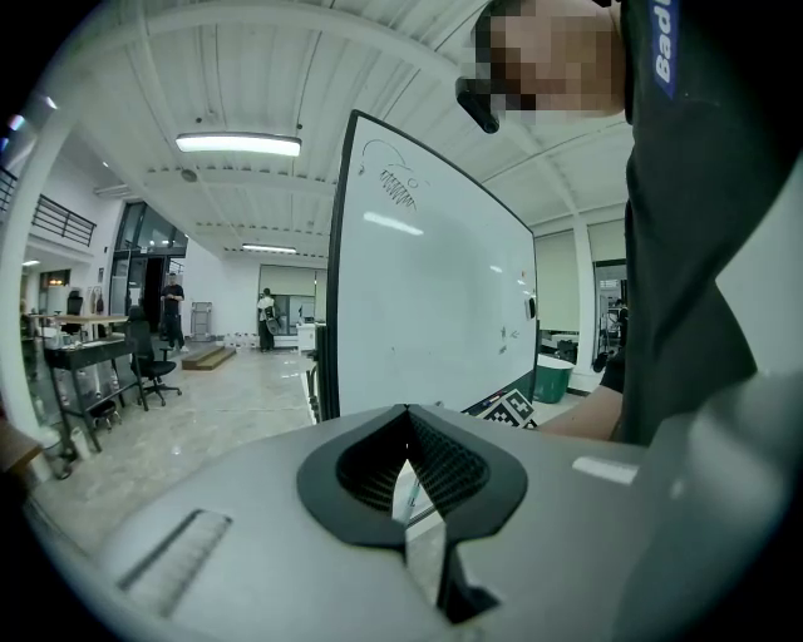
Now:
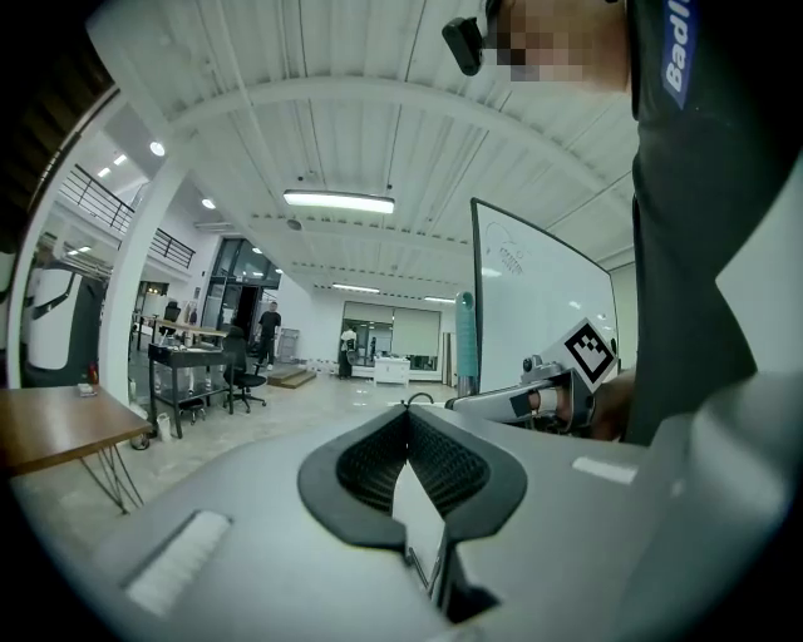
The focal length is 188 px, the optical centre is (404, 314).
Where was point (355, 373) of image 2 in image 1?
[278, 343]
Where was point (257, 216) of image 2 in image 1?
[154, 170]
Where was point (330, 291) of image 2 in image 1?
[242, 254]
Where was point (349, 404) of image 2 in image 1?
[275, 378]
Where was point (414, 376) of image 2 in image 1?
hidden
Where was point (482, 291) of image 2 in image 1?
[343, 222]
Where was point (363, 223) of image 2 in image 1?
[270, 171]
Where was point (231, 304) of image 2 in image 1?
[137, 281]
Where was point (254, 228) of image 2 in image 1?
[149, 186]
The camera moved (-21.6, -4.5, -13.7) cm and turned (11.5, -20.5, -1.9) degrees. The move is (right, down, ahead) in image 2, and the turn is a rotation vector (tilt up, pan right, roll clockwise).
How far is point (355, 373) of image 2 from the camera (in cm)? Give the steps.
Match in image 1: (278, 343)
Lens distortion: too large to triangulate
Depth by eye ≈ 517.6 cm
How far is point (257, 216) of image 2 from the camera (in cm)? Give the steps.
Match in image 1: (154, 170)
Lens distortion: too large to triangulate
Depth by eye ≈ 229.0 cm
